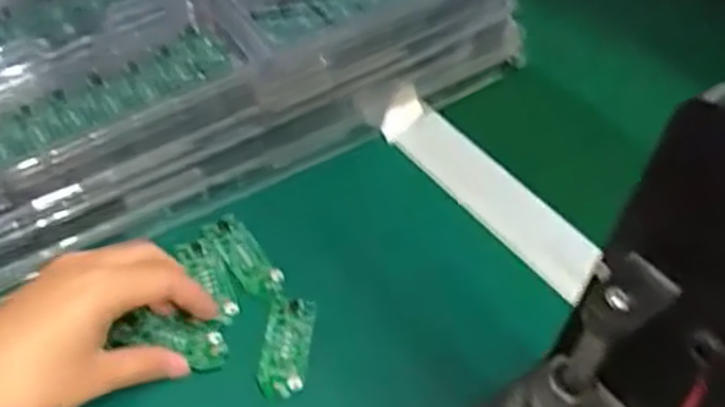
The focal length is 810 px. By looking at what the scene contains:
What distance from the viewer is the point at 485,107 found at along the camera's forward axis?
893mm

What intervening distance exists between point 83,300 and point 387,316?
24.5cm

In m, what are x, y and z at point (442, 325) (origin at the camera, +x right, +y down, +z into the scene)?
(0.049, 0.079, 0.551)

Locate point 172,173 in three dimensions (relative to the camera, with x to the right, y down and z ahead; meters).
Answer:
(-0.109, -0.017, 0.453)

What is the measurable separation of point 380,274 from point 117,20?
0.236 m

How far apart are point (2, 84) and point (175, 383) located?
207mm

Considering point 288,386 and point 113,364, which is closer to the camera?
point 113,364

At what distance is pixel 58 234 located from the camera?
0.426 meters

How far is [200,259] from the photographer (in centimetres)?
45.5

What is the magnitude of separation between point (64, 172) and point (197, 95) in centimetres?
8.4

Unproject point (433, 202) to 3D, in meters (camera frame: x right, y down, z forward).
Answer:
(0.042, -0.001, 0.530)

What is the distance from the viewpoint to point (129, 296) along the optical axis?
0.368m

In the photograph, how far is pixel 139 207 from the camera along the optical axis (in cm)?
45.3

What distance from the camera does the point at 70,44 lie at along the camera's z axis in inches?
18.60

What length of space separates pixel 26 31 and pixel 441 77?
274 mm

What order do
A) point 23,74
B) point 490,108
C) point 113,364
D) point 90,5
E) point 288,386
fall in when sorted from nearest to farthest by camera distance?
point 113,364 → point 288,386 → point 23,74 → point 90,5 → point 490,108

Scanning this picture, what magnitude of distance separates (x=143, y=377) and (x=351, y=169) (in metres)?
0.195

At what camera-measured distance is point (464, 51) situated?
552mm

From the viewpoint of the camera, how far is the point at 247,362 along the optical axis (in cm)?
41.8

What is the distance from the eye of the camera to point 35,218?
410 mm

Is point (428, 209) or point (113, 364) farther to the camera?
point (428, 209)

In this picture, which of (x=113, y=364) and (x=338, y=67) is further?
(x=338, y=67)

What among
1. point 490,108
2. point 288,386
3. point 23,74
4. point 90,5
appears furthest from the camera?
point 490,108
